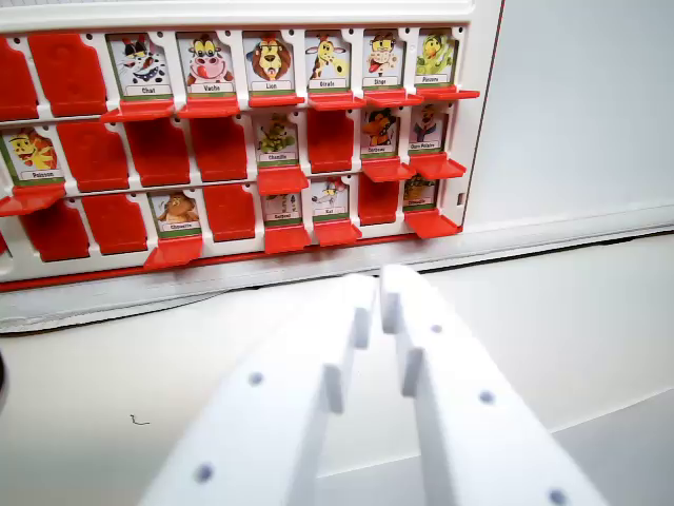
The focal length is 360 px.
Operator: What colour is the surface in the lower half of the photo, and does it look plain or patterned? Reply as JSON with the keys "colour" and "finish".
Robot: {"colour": "white", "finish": "plain"}
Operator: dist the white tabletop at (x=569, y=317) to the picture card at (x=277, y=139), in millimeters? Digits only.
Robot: 256
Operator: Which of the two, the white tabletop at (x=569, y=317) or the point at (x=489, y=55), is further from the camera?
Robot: white tabletop at (x=569, y=317)
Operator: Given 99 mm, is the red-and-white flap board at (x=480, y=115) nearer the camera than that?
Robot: No.
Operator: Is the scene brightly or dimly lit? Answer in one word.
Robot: Brightly
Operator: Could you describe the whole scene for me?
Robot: A game board with rows of flaps runs along the top of the photo, with some flaps folded down to show cartoon animal cards and others closed. Below it is a mostly bare, pale surface. Two white gripper fingers reach up from the bottom toward the middle of the view.
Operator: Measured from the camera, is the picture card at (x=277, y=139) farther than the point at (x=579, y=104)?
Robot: No.
